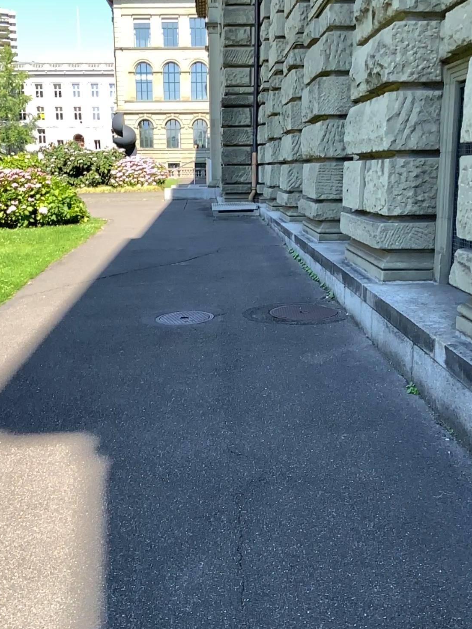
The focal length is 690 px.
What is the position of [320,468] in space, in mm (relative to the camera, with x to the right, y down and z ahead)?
(400, 730, 3281)

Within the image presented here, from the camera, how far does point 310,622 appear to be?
2.22 m

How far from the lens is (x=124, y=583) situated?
2.46 meters

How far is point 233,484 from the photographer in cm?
317

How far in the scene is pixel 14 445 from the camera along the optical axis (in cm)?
364

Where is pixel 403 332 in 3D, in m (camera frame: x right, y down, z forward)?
(1.16, 0.13, 4.78)

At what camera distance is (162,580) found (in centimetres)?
247

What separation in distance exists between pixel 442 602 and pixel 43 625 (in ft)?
4.29

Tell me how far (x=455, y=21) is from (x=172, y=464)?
11.6 feet

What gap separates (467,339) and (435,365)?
0.35 metres

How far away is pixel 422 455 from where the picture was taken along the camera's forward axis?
3364 mm

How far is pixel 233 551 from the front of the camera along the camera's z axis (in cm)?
263

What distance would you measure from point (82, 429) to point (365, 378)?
6.00 ft

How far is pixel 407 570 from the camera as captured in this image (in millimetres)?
2462

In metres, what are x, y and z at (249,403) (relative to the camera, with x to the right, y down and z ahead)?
(0.08, 0.54, 4.13)

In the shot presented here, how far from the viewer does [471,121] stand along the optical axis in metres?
3.45
